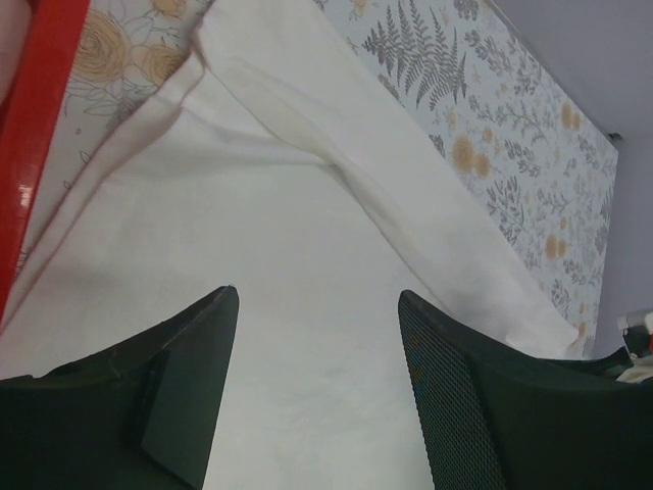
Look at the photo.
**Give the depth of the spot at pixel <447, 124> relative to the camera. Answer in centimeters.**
41.4 centimeters.

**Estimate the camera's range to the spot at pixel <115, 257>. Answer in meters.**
0.224 meters.

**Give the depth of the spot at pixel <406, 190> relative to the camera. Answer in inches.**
14.8 inches.

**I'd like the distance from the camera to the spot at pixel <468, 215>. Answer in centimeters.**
44.4 centimeters.

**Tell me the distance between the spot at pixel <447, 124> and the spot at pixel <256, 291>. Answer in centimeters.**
27.3 centimeters.

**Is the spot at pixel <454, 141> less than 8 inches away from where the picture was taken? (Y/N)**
N.

